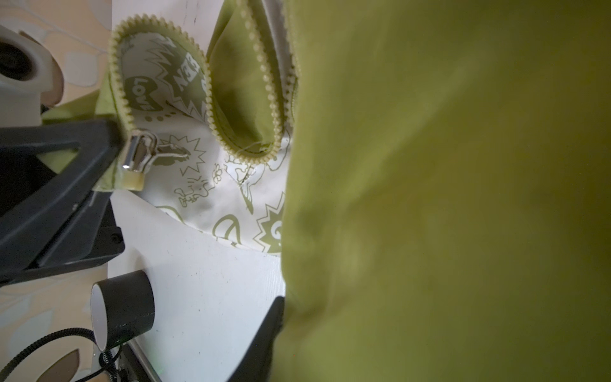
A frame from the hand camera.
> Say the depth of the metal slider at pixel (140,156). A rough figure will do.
10cm
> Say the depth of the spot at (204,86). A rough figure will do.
12cm
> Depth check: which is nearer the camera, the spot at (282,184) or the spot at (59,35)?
the spot at (282,184)
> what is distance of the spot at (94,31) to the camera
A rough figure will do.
43cm
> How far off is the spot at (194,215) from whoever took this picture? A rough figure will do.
15cm
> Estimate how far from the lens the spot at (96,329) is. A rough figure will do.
29cm
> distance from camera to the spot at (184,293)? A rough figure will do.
25cm
